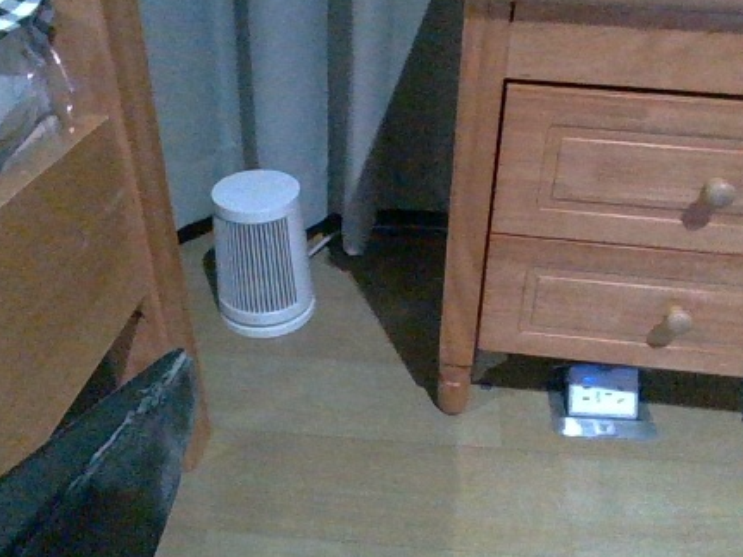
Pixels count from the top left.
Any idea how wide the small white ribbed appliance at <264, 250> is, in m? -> ~0.117 metres
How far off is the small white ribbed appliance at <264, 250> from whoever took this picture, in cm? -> ~86.2 centimetres
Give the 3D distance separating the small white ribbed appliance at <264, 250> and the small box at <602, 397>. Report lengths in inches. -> ~17.4 inches
